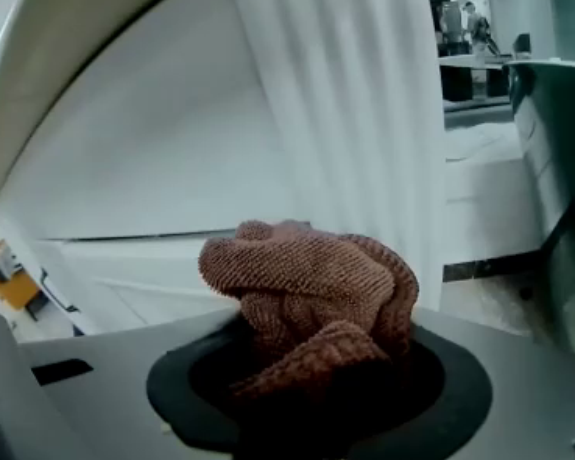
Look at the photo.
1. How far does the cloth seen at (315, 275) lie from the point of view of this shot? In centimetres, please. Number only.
7.9
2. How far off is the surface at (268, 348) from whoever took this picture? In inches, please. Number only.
3.4
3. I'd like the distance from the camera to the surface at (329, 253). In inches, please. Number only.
3.1
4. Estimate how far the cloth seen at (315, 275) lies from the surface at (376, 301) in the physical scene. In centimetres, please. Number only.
2.4
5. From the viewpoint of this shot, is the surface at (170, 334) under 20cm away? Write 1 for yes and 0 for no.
1
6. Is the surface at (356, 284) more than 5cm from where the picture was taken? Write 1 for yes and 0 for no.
1
